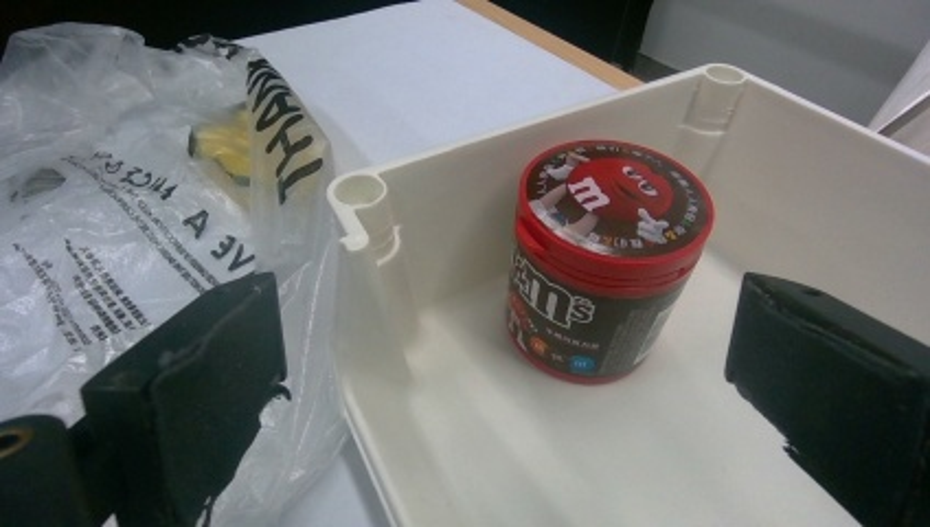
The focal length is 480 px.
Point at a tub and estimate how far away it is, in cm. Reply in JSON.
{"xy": [608, 258], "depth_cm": 14.0}
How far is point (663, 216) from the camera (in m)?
0.148
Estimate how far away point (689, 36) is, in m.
1.283
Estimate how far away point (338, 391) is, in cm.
15.5
